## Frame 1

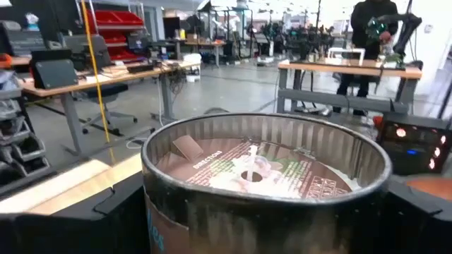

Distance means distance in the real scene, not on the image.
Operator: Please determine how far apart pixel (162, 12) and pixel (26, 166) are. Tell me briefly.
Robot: Somewhere around 434 cm.
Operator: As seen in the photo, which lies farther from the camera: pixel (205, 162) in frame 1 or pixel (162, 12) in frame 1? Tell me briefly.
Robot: Pixel (162, 12) in frame 1 is deeper.
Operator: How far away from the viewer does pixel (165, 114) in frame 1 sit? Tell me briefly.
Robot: About 309 cm.
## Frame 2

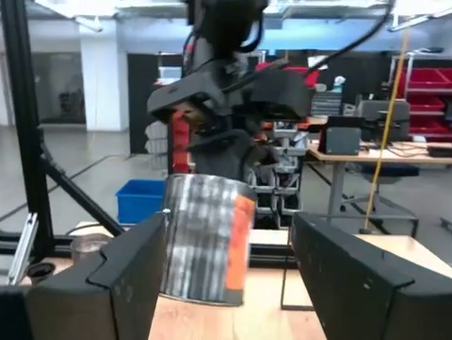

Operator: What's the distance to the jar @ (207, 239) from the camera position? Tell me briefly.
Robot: Approximately 21 cm.
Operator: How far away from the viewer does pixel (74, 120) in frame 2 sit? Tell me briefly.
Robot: Pixel (74, 120) in frame 2 sits about 494 cm away.
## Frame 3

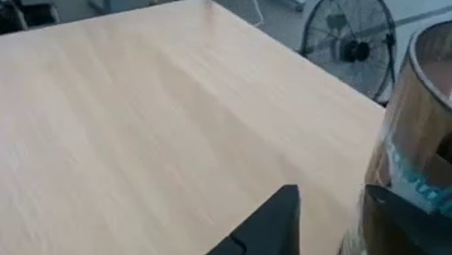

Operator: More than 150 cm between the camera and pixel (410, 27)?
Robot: Yes
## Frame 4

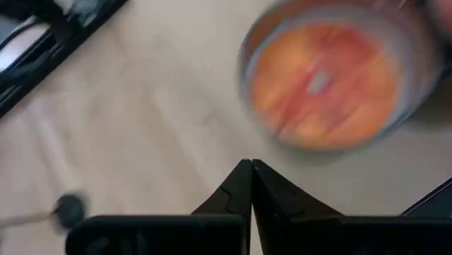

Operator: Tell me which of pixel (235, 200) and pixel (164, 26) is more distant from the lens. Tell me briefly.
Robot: Pixel (164, 26), I'd say.
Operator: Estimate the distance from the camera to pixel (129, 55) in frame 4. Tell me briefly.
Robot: Around 44 cm.
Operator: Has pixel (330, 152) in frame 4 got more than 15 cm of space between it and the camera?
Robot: Yes
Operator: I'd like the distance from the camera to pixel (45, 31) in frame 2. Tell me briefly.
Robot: Around 461 cm.
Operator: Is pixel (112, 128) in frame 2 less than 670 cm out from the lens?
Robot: Yes
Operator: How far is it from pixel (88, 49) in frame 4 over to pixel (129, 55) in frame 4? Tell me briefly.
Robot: approx 11 cm
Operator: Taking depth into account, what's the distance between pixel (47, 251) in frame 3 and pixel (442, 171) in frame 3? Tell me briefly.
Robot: 13 cm
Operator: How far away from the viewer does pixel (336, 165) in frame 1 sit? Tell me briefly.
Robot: 10 cm or so.
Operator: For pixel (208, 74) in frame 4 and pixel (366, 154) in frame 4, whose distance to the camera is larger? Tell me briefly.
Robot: I'd go with pixel (208, 74) in frame 4.
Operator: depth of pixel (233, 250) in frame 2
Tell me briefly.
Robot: Looks like 21 cm.
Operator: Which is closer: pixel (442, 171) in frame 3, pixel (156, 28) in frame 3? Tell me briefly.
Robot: pixel (442, 171) in frame 3
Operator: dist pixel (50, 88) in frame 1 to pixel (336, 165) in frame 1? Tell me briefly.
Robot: approx 206 cm
